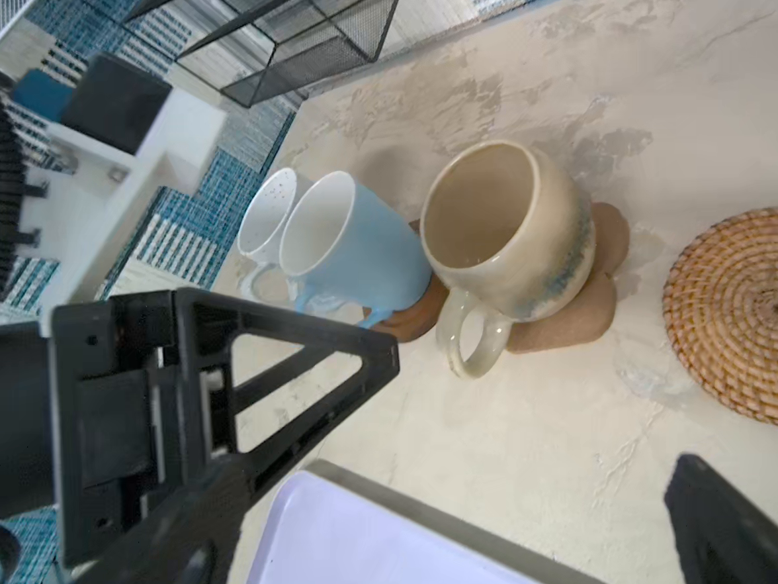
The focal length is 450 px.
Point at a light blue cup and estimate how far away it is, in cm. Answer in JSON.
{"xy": [351, 251], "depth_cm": 31.6}
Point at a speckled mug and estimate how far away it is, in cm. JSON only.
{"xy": [527, 281], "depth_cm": 24.3}
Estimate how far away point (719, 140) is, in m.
0.291
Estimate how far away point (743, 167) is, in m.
0.273
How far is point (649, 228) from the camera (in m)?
0.293
